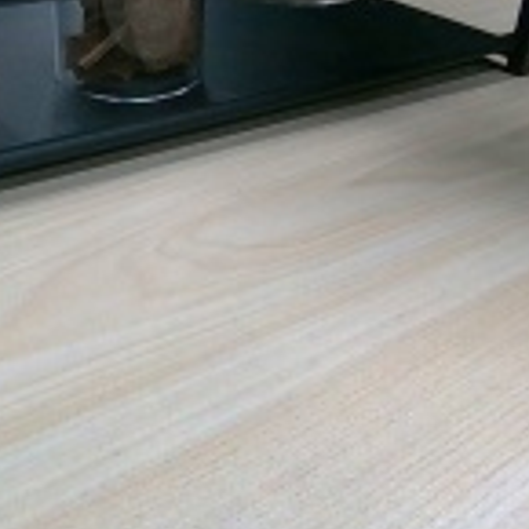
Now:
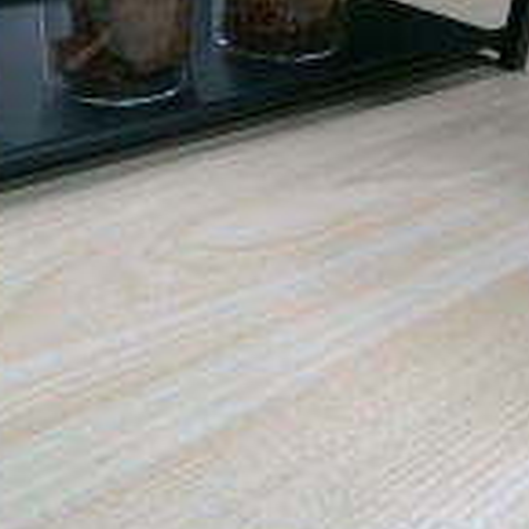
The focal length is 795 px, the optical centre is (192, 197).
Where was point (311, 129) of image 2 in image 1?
[322, 130]
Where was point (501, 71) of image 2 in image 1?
[509, 75]
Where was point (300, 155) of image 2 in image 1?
[311, 155]
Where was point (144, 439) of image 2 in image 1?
[159, 433]
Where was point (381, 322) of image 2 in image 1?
[393, 322]
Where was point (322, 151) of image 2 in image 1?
[333, 152]
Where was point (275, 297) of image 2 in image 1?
[287, 295]
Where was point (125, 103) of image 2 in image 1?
[137, 101]
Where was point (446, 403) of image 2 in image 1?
[459, 402]
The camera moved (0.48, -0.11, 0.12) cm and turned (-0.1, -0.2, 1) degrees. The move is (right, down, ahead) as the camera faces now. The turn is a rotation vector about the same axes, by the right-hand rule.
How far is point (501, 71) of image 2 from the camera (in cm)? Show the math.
In image 1: (509, 75)
Lens distortion: small
Corrected for the turn = (509, 75) rotated by (0.1, 0.2, -1) degrees = (510, 68)
Parallax in x = 510 − 501 = 9 px, too small to triangulate
Estimated depth ≈ 39.4 cm
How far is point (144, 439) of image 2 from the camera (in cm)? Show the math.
In image 1: (159, 433)
Lens distortion: small
Corrected for the turn = (159, 433) rotated by (0.1, 0.2, -1) degrees = (166, 432)
Parallax in x = 166 − 144 = 22 px
Pixels from centre = 166 − 192 = -26 px
Depth = (focal length × move right − pixels from centre × move ahead) / parallax = (795 × 0.48 − (-26) × 0.12) / 22 = (381.6 − (-3.12)) / 22 = 384.72 / 22 = 17.5 cm
